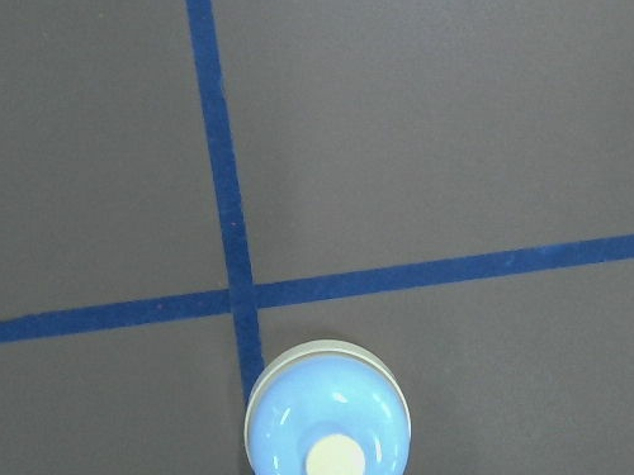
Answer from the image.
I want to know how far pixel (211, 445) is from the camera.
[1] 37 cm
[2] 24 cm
[2]
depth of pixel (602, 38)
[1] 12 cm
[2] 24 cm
[2]
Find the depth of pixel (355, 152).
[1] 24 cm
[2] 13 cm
[1]
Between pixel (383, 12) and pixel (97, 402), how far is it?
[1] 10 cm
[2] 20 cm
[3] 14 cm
[2]
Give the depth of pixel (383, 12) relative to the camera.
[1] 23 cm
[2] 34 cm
[1]
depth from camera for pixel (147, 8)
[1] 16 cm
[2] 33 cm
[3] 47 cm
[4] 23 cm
[4]
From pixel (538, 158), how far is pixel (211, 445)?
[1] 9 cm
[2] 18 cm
[2]
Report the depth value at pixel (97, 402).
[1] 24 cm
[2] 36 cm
[1]
